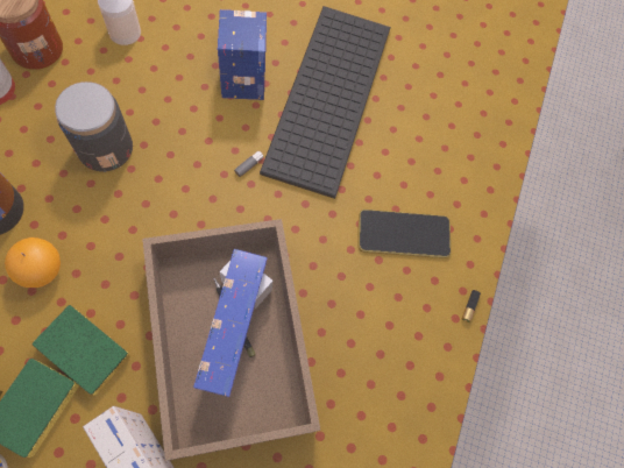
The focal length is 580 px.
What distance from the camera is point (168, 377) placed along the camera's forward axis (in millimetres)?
795

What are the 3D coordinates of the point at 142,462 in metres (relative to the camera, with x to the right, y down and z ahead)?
(-0.186, 0.251, 0.634)

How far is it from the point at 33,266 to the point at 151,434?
0.938 ft

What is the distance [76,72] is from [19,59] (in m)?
0.088

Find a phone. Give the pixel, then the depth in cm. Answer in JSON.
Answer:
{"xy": [404, 233], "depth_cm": 93.7}

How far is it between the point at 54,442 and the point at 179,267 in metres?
0.296

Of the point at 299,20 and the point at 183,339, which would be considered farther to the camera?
the point at 299,20

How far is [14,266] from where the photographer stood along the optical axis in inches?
31.70

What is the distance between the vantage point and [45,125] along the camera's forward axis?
95.2cm

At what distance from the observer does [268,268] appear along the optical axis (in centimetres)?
90.1

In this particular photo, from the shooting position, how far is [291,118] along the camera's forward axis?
980 mm

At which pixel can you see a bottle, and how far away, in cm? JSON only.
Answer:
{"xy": [118, 12], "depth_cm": 94.6}

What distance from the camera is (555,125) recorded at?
2156mm

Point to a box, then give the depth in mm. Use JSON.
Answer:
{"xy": [231, 324], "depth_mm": 774}

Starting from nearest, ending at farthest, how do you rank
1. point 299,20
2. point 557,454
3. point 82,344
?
point 82,344
point 299,20
point 557,454

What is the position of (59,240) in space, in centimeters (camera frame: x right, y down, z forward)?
(-38.6, 1.0, 88.8)

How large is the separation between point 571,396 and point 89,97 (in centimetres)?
164.7

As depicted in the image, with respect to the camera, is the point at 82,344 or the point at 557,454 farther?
the point at 557,454

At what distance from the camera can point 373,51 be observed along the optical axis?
3.421ft

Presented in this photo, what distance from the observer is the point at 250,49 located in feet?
2.898
